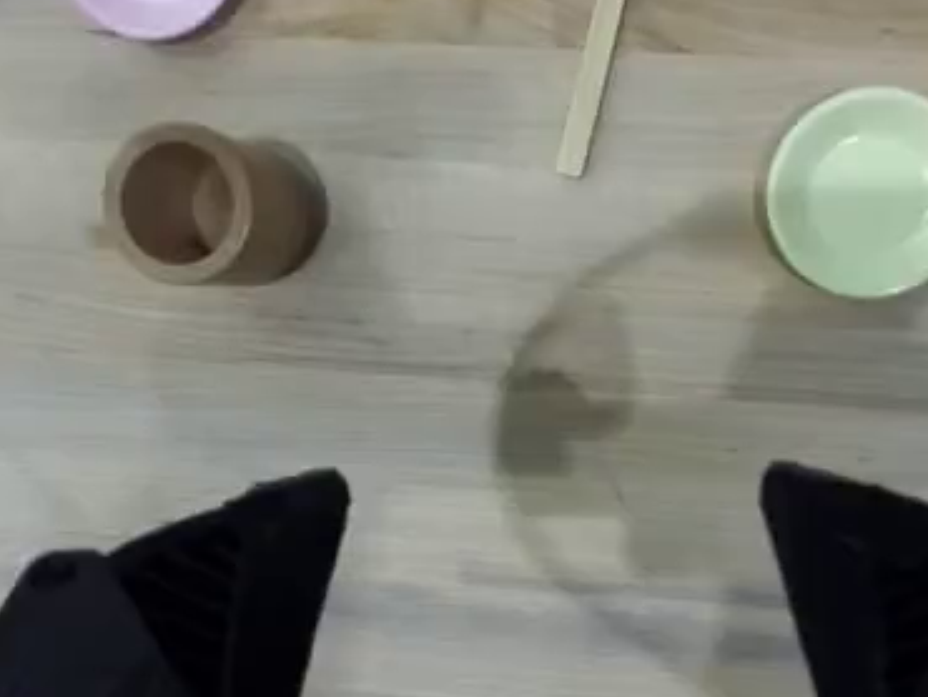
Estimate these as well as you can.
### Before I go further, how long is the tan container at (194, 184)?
around 84 millimetres

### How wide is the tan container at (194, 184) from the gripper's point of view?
It's about 53 millimetres across.

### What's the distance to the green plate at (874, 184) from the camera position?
Close to 356 millimetres.

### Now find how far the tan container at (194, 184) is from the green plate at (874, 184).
About 270 millimetres.

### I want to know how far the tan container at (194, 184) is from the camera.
Its depth is about 370 millimetres.

